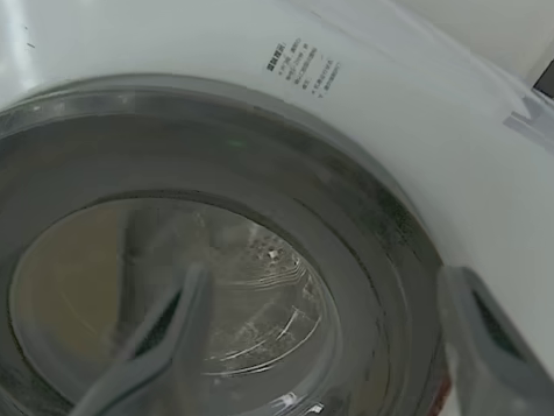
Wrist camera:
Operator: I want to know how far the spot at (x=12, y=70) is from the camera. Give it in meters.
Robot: 0.424 m
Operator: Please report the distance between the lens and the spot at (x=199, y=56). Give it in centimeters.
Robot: 40.8 cm
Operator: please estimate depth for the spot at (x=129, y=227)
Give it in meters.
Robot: 0.507 m
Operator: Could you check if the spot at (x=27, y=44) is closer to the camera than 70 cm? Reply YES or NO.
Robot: YES
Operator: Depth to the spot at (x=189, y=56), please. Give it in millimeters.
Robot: 408 mm
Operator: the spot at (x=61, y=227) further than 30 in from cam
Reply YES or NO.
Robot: NO
